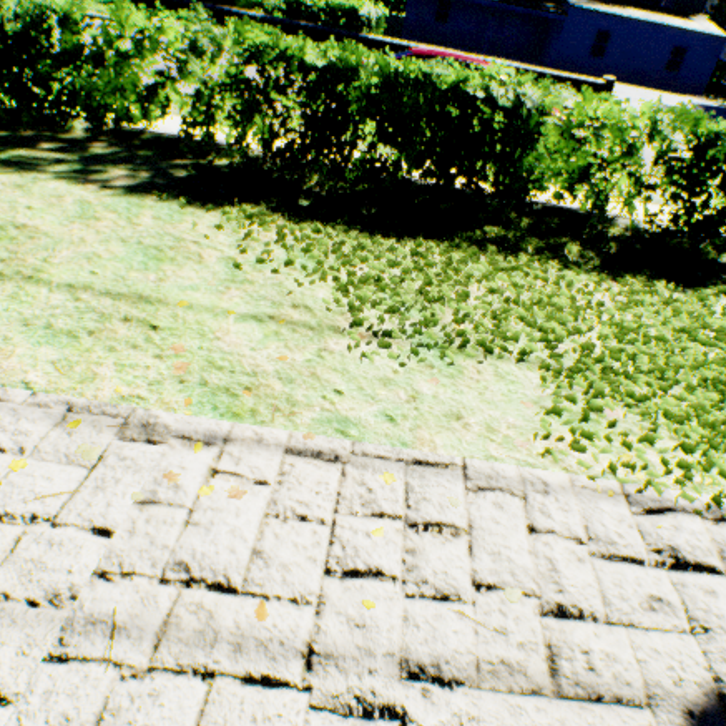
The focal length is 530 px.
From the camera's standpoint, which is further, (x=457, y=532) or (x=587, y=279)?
(x=587, y=279)

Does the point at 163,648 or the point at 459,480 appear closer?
the point at 163,648

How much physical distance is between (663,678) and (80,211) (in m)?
6.44

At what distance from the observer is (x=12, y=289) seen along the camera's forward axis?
454 cm

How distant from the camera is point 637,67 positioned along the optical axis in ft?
106

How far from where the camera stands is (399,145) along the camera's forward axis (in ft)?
23.5

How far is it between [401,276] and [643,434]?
280 cm

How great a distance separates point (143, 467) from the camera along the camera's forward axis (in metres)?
3.23

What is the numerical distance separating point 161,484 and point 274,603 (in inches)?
39.0

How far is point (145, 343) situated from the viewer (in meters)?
4.19

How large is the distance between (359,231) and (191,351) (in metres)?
2.99

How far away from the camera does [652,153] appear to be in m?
13.7

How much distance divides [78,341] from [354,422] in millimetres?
2160

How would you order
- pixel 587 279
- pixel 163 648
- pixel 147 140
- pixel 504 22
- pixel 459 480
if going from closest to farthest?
pixel 163 648, pixel 459 480, pixel 587 279, pixel 147 140, pixel 504 22

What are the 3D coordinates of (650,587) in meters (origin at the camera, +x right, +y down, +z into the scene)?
(1.63, 1.26, 2.96)

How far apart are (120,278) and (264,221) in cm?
186

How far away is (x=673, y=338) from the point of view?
5293mm

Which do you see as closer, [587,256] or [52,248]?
[52,248]

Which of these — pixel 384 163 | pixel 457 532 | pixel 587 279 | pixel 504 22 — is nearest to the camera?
pixel 457 532

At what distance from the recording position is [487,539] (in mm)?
3095

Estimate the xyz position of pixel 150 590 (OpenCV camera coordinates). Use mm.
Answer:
(-999, 1072, 2649)

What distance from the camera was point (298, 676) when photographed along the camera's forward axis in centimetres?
241

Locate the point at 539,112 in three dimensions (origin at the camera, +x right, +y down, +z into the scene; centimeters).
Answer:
(239, -341, 691)
